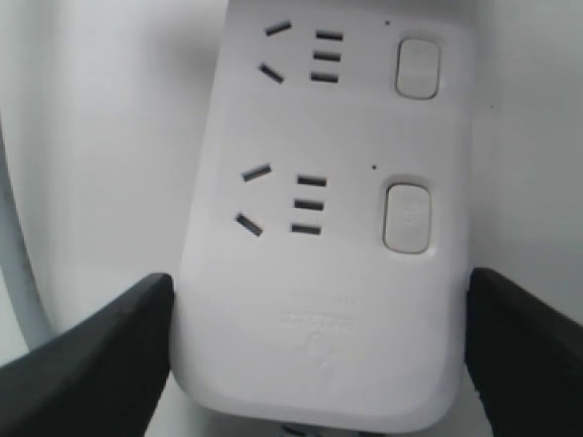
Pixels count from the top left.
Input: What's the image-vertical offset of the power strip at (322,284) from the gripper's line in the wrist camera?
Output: 11 millimeters up
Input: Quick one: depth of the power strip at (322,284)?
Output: 116 millimeters
